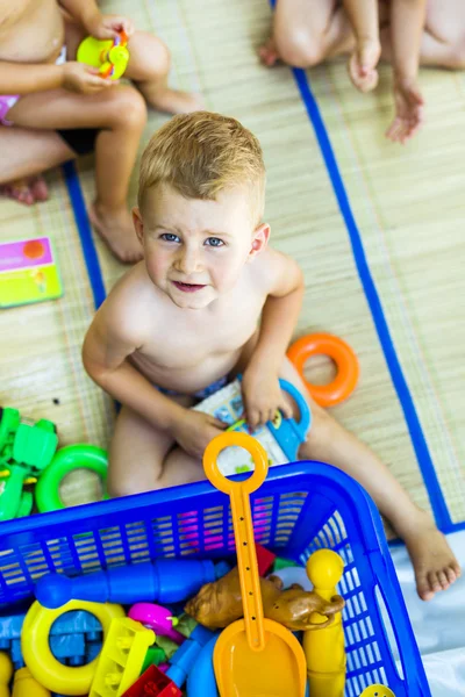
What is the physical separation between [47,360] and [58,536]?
1.26 feet

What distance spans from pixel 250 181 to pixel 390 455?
55cm

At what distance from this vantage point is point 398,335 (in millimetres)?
1161

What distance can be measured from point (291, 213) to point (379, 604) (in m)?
0.67

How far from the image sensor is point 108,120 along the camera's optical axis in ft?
3.68

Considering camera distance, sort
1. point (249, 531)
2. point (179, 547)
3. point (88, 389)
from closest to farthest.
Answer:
point (249, 531), point (179, 547), point (88, 389)

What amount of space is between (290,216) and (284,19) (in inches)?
14.1

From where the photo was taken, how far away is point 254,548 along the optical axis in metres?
0.73

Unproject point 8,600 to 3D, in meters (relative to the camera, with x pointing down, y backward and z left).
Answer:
(0.31, -0.89, 0.27)

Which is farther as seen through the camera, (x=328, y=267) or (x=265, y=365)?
(x=328, y=267)

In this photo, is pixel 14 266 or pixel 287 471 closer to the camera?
pixel 287 471

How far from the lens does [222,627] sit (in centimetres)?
85

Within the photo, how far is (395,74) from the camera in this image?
1.29m

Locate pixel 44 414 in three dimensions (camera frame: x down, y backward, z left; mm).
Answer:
(98, -1090, 280)

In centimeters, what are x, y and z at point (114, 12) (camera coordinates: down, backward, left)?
(-62, -135, 22)

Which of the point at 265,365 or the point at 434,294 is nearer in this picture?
the point at 265,365

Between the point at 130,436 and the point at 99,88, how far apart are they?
1.68ft

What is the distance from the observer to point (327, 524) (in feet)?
2.85

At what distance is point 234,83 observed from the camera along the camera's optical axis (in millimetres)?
1328

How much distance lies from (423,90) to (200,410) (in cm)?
78

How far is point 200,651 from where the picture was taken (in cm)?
83

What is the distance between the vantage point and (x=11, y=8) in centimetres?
102

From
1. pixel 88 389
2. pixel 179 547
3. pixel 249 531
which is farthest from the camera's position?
pixel 88 389
